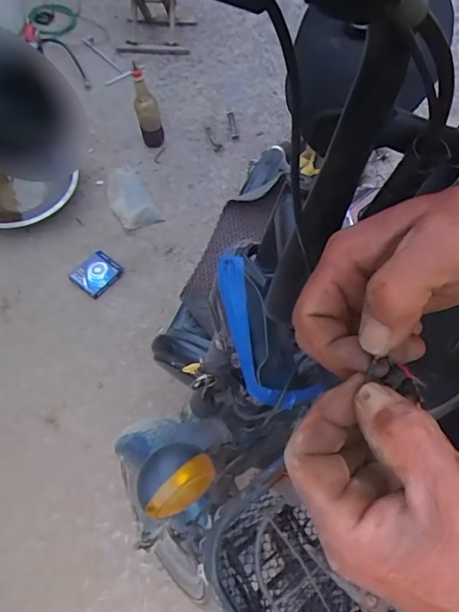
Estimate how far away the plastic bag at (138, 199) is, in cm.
148.8
